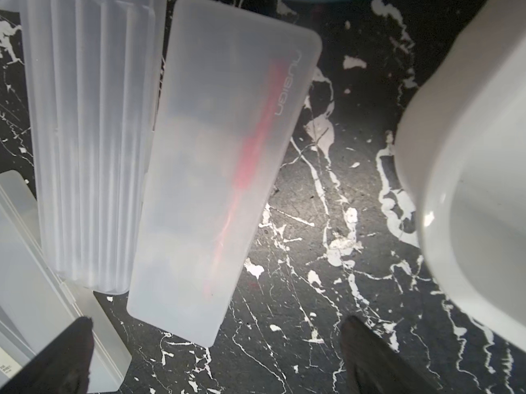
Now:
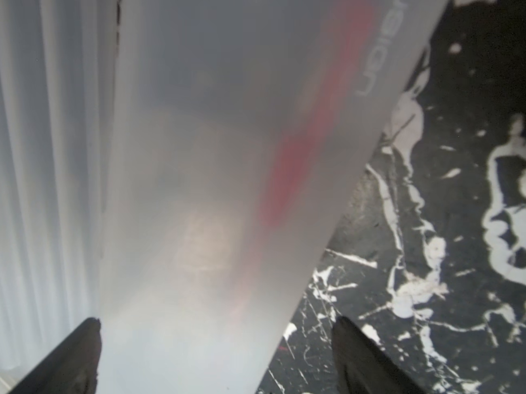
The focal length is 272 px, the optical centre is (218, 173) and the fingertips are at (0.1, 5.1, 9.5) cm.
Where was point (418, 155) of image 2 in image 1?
[333, 152]
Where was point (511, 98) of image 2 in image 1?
[383, 121]
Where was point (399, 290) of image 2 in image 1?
[331, 244]
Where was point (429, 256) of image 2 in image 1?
[347, 220]
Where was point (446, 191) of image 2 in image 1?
[353, 177]
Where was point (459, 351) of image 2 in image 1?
[377, 295]
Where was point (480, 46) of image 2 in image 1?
[361, 90]
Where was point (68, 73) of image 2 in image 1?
[134, 95]
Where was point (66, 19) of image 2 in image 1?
[137, 67]
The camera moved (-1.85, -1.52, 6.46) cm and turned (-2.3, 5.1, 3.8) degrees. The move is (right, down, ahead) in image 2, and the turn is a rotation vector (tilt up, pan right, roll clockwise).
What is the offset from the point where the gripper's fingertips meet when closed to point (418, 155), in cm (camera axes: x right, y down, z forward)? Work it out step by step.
Same point in image 1: (333, 152)
Lens distortion: small
With the camera's turn undone = (333, 152) rotated by (2.3, -5.1, -3.8) degrees = (304, 135)
Shift in x = 304 − 418 = -114 px
Pixels from centre = 304 − 218 = 86 px
Depth = (focal length × move right − pixels from centre × move ahead) ÷ shift = (272 × (-1.85) − 86 × 6.46) ÷ (-114) = (-503.2 − 555.56) ÷ (-114) = -1058.76 ÷ (-114) = 9.3 cm
Right of the camera = (x − centre x) × depth ÷ focal length = (418 − 218) × 9.3 ÷ 272 = 6.8 cm
Down from the camera = (y − centre y) × depth ÷ focal length = (155 − 173) × 9.3 ÷ 272 = -0.6 cm
Offset = (right, down, depth) − fingertips = (6.8, -0.6, 9.3) − (0.1, 5.1, 9.5) = (6.7, -5.7, -0.2) cm
Between the fingers? no
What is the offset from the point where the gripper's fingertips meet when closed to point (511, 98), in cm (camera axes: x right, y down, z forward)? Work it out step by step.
Same point in image 1: (383, 121)
Lens distortion: small
With the camera's turn undone = (383, 121) rotated by (2.3, -5.1, -3.8) degrees = (349, 103)
Shift in x = 349 − 511 = -162 px
Pixels from centre = 349 − 218 = 131 px
Depth = (focal length × move right − pixels from centre × move ahead) ÷ shift = (272 × (-1.85) − 131 × 6.46) ÷ (-162) = (-503.2 − 846.26) ÷ (-162) = -1349.46 ÷ (-162) = 8.3 cm
Right of the camera = (x − centre x) × depth ÷ focal length = (511 − 218) × 8.3 ÷ 272 = 8.9 cm
Down from the camera = (y − centre y) × depth ÷ focal length = (98 − 173) × 8.3 ÷ 272 = -2.3 cm
Offset = (right, down, depth) − fingertips = (8.9, -2.3, 8.3) − (0.1, 5.1, 9.5) = (8.8, -7.4, -1.2) cm
Between the fingers? no
